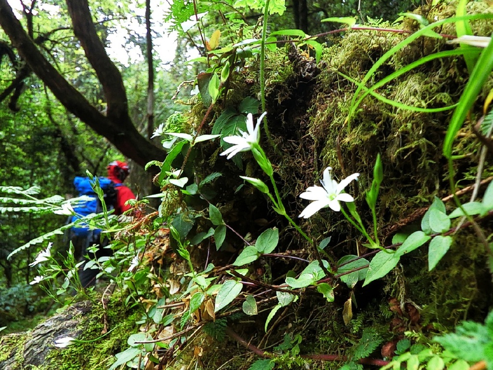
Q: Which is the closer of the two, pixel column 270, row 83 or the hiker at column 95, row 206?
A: Pixel column 270, row 83.
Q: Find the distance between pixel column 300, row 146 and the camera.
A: Around 104.3 centimetres.
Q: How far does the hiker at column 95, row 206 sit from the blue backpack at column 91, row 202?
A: Around 5.2 centimetres.
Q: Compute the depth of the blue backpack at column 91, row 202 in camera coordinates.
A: Around 309.3 centimetres.
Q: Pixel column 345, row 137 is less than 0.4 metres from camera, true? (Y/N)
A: N.
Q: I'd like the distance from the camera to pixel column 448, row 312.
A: Around 68.5 centimetres.
